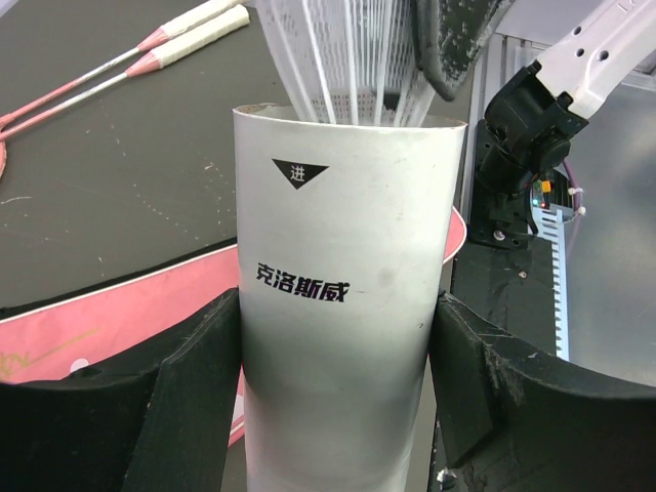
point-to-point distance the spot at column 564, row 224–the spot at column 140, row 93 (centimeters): 58
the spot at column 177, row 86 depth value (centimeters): 55
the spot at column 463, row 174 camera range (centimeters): 51
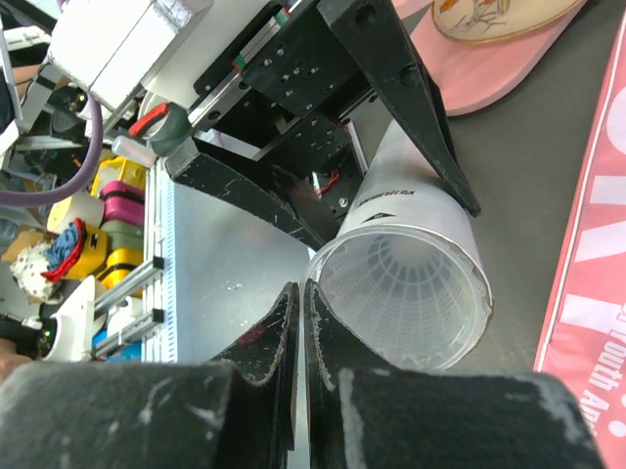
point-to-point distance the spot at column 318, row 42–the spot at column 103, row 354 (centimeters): 91
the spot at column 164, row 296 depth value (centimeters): 78
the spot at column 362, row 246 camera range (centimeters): 17
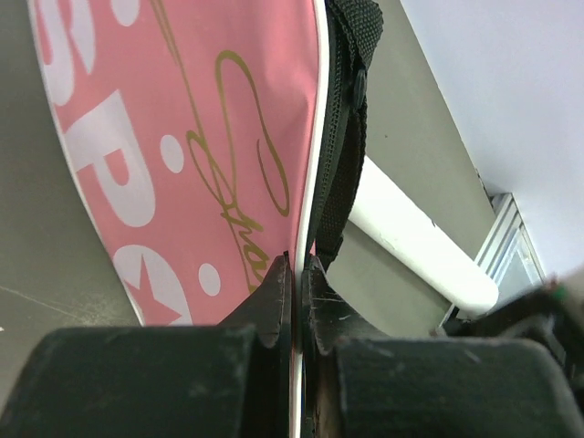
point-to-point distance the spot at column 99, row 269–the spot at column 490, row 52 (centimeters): 59
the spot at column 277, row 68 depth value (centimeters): 12
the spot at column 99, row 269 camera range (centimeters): 27
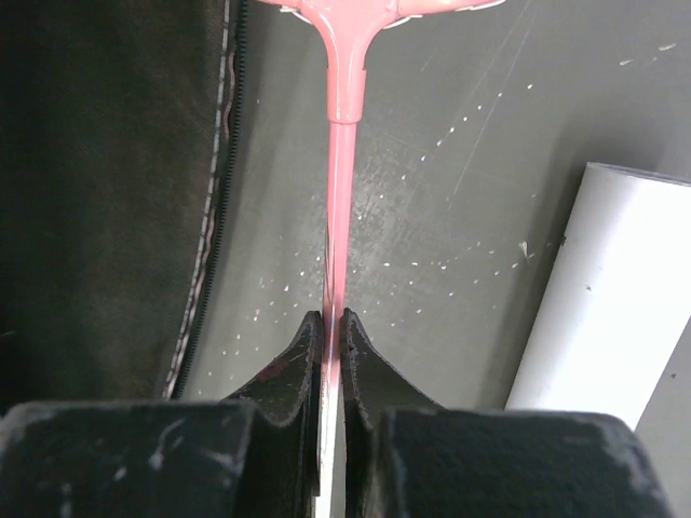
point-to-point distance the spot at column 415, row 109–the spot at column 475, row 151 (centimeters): 4
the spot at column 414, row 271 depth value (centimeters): 24
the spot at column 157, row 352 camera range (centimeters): 22
